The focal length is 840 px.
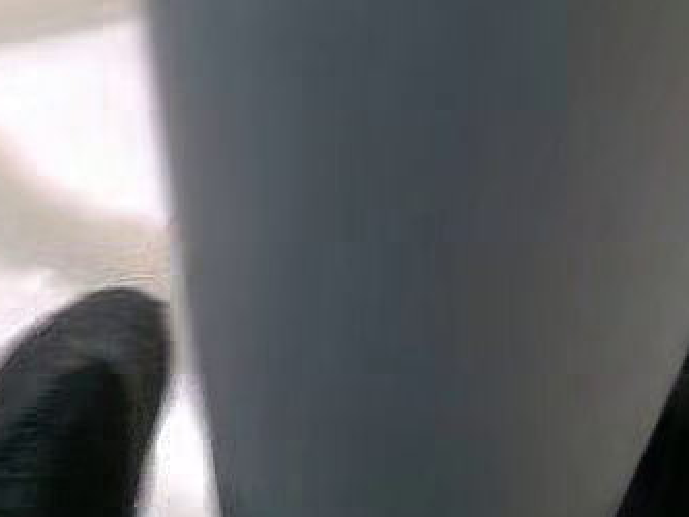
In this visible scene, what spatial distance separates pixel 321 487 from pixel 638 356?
0.025m

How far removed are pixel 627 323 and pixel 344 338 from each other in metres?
0.019

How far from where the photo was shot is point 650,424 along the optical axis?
67 mm

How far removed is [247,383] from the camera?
0.064 m

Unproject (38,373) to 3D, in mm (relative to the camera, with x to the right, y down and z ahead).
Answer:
(-27, 10, 72)

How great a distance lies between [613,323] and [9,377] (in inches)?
1.95

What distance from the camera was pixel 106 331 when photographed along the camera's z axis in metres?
0.081

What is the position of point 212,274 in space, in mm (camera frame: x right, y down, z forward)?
(-10, 1, 60)

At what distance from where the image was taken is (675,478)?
0.074m

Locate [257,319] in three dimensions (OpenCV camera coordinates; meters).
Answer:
(-0.006, 0.004, 0.059)

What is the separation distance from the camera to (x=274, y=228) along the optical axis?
2.13 inches

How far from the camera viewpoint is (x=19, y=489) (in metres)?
0.063

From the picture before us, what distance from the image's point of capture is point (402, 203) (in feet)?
0.166

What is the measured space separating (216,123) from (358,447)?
0.026 m

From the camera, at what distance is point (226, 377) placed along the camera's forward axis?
0.218 feet

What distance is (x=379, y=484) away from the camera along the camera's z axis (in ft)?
0.208
